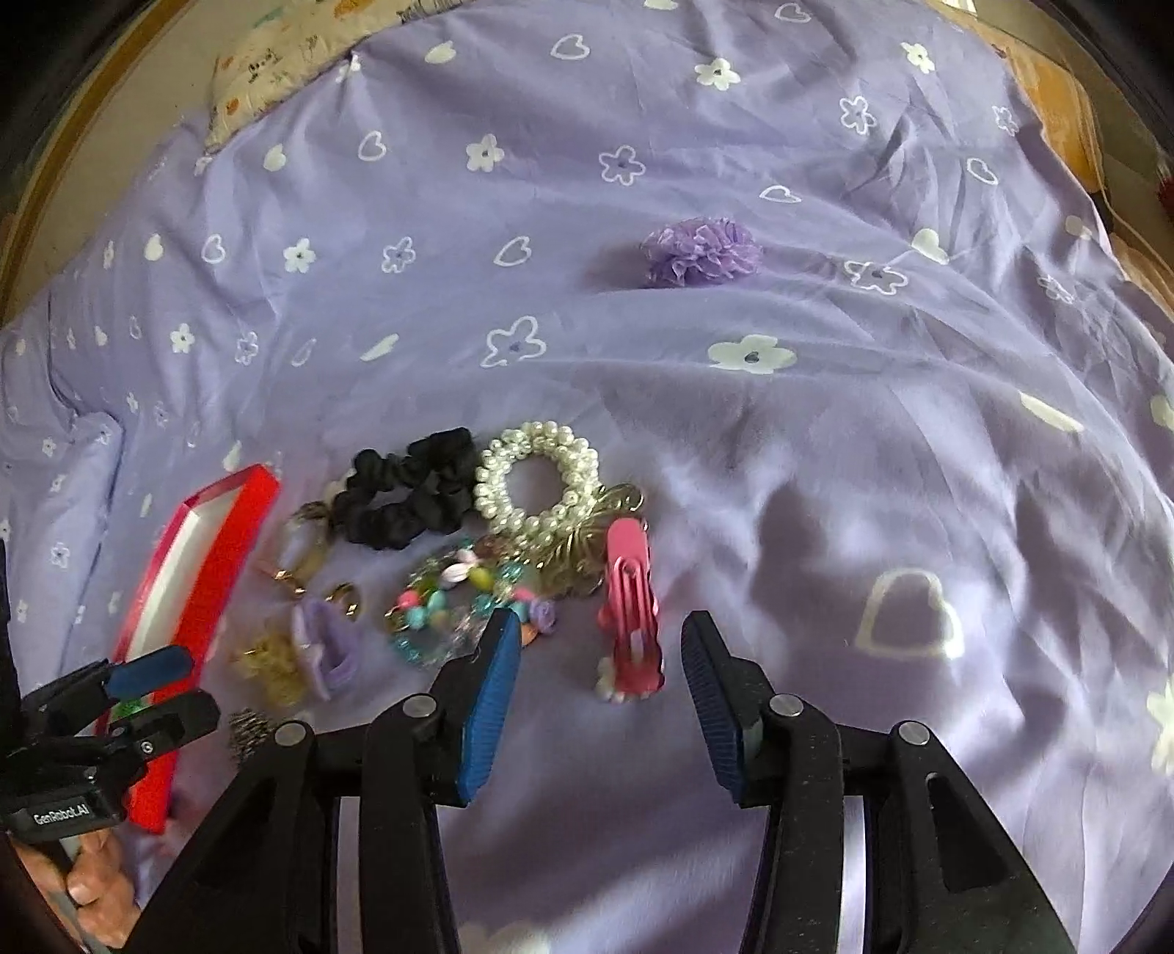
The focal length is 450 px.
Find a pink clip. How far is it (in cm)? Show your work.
Pixel: (629, 610)
Opposite edges: (599, 611), (657, 605)
Span in the image = √((657 - 599)² + (611 - 605)²) = 58 px
Real span ≈ 1.9 cm
Depth = focal length · real span / span in the image = 450 · 1.9 / 58 = 14.7 cm
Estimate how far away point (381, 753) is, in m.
0.06
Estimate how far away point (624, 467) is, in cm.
18.1
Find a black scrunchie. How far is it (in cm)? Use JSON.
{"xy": [438, 468], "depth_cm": 19.5}
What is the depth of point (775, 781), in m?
0.06
